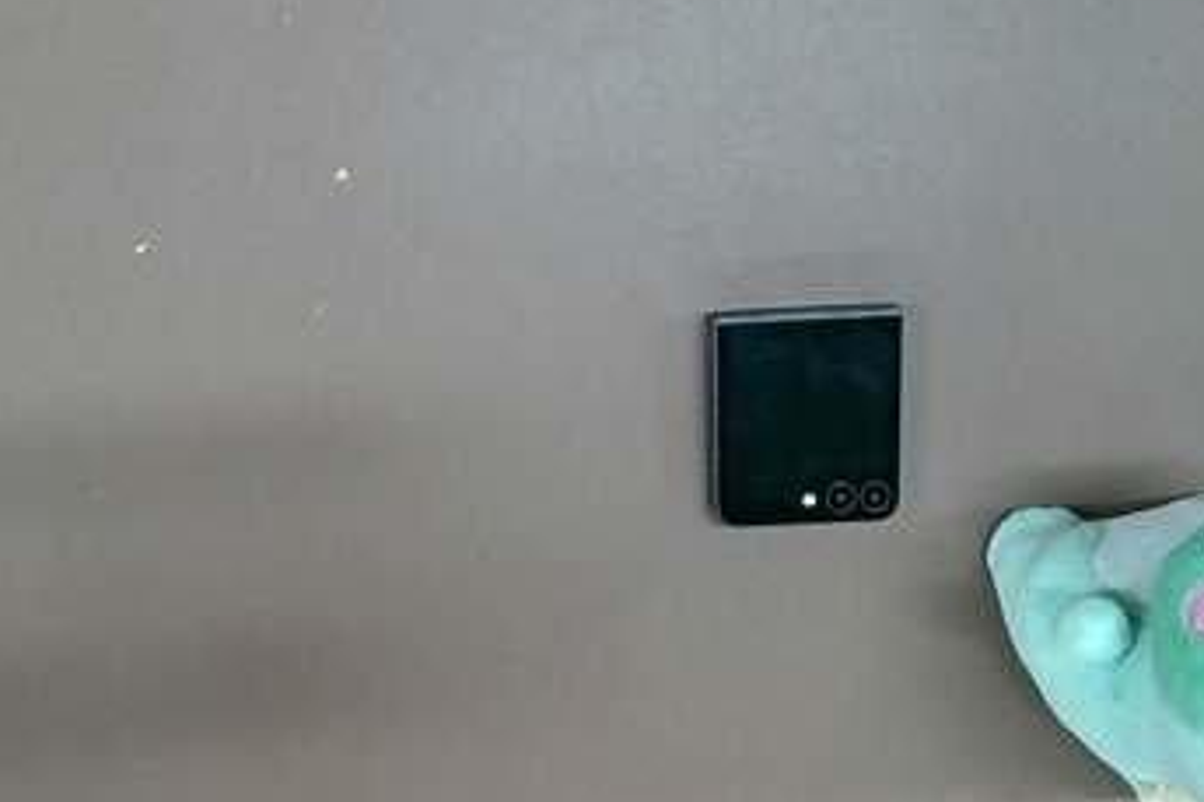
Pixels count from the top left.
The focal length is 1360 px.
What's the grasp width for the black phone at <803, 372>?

Approximately 2.9 in

